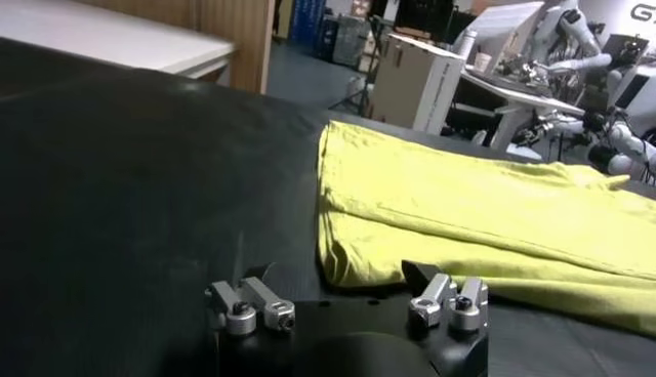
Please tell me the depth of pixel (214,216) as seen from the camera. In cm, please.
26.6 cm
What is the Euclidean distance between pixel (581,292) and pixel (552,89) in cm?
302.0 cm
Estimate, in the real 3D scene, the distance from pixel (447,24) to pixel (19,134). In cm, please.
219.3 cm
Is pixel (308,158) nearer than 26 cm to the camera or not? Reply YES or NO.
NO
Estimate the distance between the camera and pixel (552,89). In cm, please.
266.6 cm
Find the difference in distance from the camera, pixel (19,134) versus pixel (610,349). In cm, please.
7.2 cm
